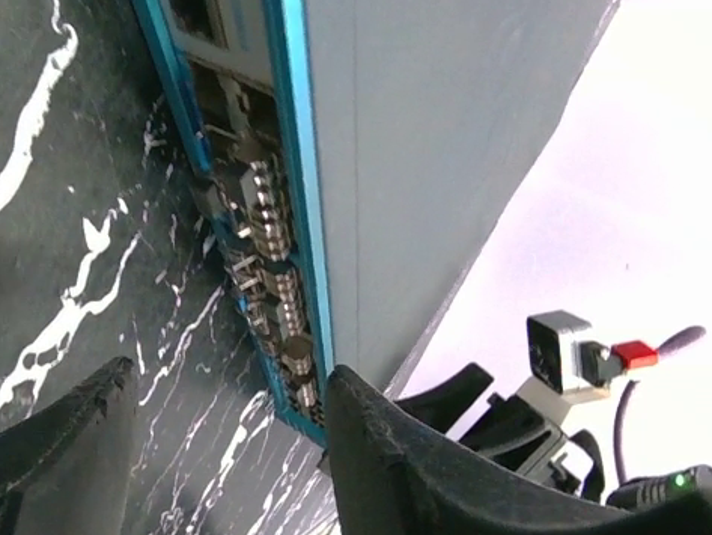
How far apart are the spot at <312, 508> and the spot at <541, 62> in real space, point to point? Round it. 20 inches.
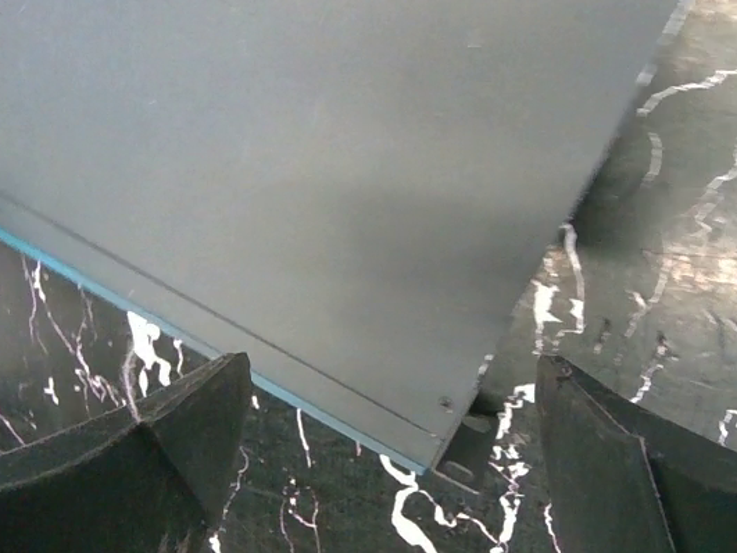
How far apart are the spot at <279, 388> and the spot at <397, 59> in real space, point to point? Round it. 5 inches.
